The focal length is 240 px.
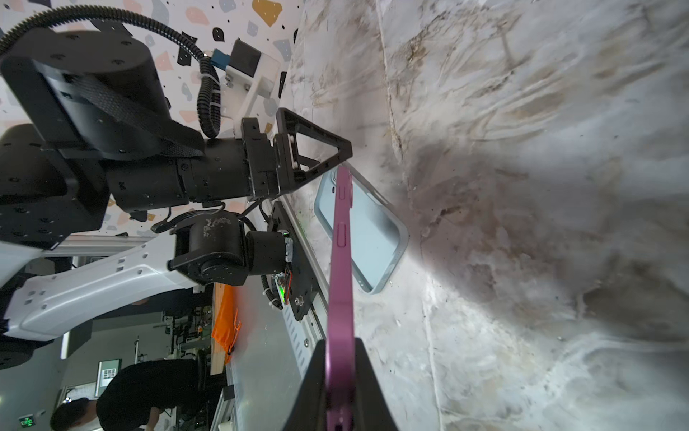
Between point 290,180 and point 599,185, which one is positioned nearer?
point 599,185

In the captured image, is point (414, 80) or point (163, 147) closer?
point (163, 147)

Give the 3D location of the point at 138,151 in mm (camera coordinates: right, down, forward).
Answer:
(-143, -41, 171)

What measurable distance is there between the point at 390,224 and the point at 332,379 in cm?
16.7

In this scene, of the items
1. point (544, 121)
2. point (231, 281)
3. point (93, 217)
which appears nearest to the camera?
point (544, 121)

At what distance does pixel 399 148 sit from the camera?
8.65 inches

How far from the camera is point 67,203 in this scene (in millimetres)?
169

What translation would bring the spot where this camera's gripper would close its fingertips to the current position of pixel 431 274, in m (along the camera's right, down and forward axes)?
(0.070, -0.007, 0.090)

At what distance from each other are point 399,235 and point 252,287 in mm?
439

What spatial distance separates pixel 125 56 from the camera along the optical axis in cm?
14.9

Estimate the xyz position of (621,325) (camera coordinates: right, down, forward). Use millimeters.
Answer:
(124, 46, 106)

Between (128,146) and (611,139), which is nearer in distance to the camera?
(611,139)

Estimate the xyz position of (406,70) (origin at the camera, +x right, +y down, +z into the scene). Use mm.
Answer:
(60, -122, 219)

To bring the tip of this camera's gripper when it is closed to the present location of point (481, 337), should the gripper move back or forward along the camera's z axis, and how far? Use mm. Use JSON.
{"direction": "forward", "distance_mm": 58}

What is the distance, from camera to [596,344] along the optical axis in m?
0.11

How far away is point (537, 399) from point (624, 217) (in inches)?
3.75

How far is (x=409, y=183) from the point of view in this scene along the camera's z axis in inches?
8.16

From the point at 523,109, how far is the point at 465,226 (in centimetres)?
7.4

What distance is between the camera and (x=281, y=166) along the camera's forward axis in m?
0.20

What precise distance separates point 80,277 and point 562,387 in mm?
449

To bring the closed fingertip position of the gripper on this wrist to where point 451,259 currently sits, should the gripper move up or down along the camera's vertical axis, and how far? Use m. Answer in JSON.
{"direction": "up", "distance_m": 0.020}

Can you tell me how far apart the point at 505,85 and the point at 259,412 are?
0.58 meters

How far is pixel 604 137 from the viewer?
0.376 feet

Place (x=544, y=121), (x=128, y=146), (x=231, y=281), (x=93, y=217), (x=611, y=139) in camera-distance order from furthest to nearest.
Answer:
1. (x=231, y=281)
2. (x=93, y=217)
3. (x=128, y=146)
4. (x=544, y=121)
5. (x=611, y=139)

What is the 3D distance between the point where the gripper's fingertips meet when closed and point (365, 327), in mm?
157

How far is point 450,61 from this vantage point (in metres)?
0.18

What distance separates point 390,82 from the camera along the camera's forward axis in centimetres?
23.6
